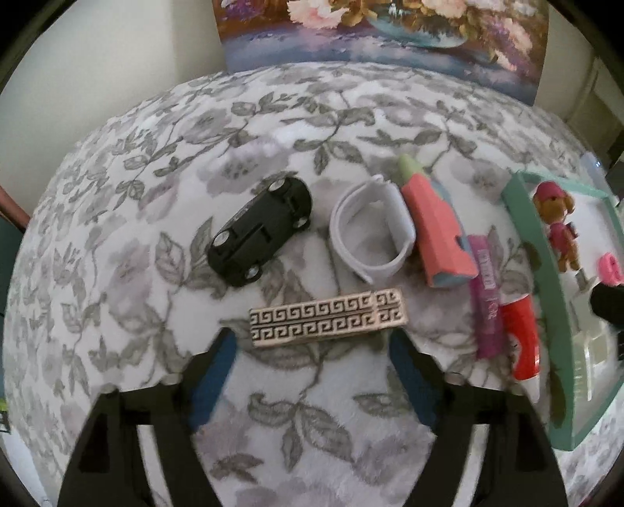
Query: Without touching the camera, which way should the purple lighter be moved sideways so that it's centred horizontally in the frame?
Result: left
Query: quick one: in the image, would the purple lighter go down or up to get to the white watch?
Result: up
Query: Which side of the purple lighter is the white watch on in the image, left or right?
Result: left
Query: To get to the purple lighter, must the gold patterned bar move right or left in the picture?
Result: right
Query: To reach the white watch in this image, which way should the gold patterned bar go vertically?
Result: up
